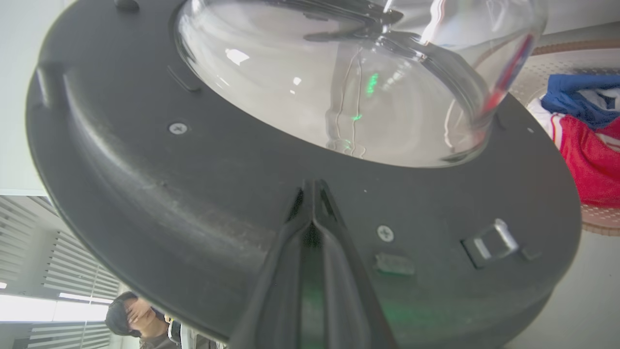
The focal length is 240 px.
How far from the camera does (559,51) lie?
327mm

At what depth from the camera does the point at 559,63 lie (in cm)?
35.4

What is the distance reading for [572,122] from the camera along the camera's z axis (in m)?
0.34

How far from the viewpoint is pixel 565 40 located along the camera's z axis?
31.6 cm

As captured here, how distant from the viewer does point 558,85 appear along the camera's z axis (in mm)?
369
